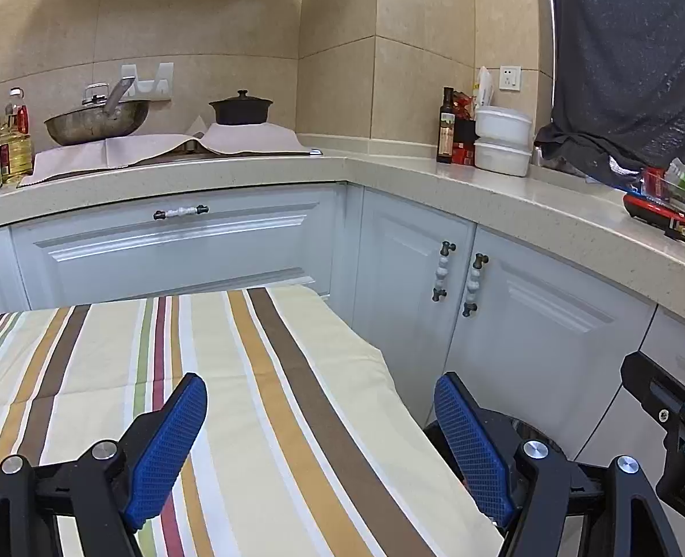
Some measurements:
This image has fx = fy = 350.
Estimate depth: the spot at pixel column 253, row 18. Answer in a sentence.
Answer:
From the viewpoint of this photo, the spot at pixel column 253, row 18 is 103.6 centimeters away.
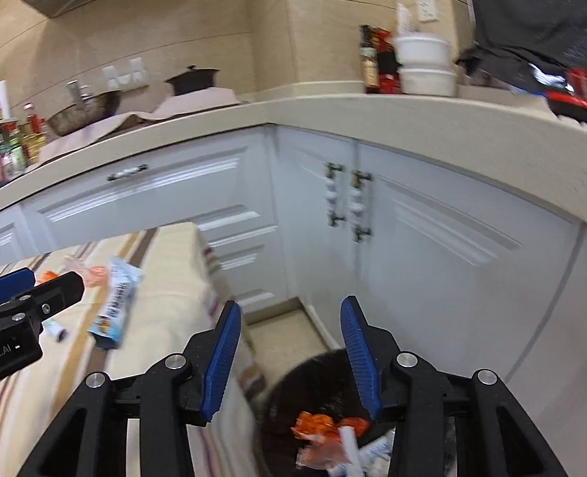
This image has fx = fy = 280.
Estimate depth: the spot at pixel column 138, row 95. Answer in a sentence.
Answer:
From the viewpoint of this photo, the spot at pixel column 138, row 95 is 97.8 centimeters away.
